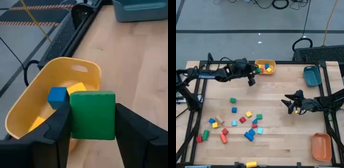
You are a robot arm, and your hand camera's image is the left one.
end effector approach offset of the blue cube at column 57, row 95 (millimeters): 137
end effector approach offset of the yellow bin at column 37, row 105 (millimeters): 138
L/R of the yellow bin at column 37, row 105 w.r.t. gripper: left
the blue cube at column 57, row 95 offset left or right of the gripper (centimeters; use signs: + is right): -5
